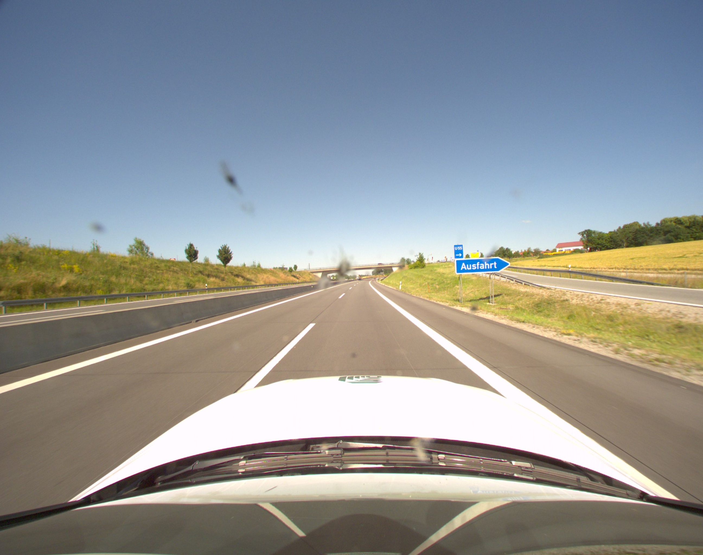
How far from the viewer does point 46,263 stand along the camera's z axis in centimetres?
2462

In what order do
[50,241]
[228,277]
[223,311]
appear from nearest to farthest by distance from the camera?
[223,311], [50,241], [228,277]

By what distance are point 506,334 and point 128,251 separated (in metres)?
58.3

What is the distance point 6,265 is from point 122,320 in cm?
2615

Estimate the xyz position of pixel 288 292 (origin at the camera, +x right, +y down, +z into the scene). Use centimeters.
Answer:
(-606, 144, 2365)

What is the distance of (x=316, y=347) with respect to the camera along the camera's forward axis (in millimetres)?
5782

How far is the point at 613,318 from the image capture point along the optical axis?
29.3 ft

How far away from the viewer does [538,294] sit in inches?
602

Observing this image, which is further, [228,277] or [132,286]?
[228,277]

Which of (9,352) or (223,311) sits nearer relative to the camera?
(9,352)

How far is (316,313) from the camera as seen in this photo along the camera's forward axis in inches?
449

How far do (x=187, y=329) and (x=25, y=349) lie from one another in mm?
3286

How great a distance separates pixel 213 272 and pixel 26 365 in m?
51.1

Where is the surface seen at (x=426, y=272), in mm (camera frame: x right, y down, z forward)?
(15922, -762, 59551)

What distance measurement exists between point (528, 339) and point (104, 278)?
121 ft

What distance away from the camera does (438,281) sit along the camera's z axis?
125 feet

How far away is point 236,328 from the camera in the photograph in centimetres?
811

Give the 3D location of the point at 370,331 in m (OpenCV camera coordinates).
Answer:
(0.39, 1.54, 7.33)

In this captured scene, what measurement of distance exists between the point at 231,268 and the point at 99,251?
29.1 metres

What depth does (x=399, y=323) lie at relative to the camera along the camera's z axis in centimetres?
854

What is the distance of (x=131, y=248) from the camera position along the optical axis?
151 ft

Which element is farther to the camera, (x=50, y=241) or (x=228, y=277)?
(x=228, y=277)

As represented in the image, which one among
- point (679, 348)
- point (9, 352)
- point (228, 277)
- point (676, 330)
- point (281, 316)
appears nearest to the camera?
point (9, 352)
